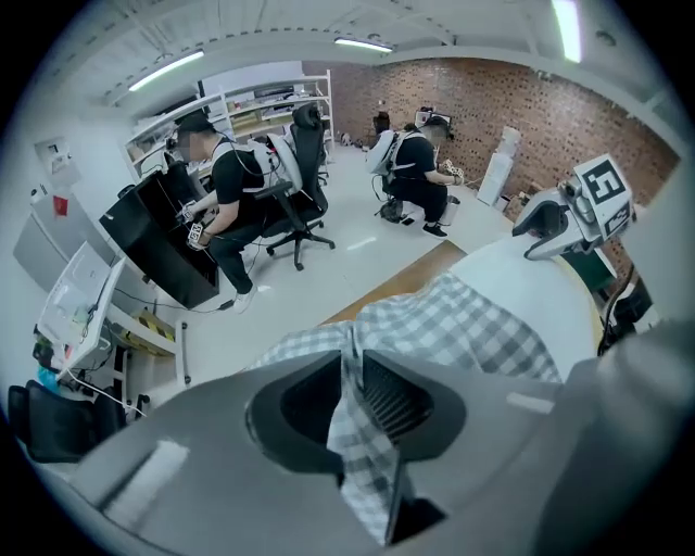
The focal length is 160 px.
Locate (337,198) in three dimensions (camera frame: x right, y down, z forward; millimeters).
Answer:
(-187, -961, 2049)

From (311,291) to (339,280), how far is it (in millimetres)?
227

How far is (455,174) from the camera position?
3.914 ft

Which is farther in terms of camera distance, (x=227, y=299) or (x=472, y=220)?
(x=472, y=220)

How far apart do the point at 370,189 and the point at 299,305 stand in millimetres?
1881

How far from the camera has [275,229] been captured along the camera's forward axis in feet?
3.42

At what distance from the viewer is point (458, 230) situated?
1640mm

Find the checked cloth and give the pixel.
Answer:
(363, 455)

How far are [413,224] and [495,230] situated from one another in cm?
116.9

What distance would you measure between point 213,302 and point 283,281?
2.110ft

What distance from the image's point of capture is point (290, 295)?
1170 millimetres

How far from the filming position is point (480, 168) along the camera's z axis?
7.229 ft

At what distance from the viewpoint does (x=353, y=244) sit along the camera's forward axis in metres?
1.49

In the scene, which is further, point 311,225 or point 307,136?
point 311,225

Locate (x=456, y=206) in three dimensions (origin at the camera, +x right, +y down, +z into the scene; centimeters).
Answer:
(112.1, -69.5, 153.3)

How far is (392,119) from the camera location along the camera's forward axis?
116.65 inches

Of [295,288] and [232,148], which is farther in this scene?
[295,288]

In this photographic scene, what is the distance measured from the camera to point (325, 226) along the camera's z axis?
1670 millimetres
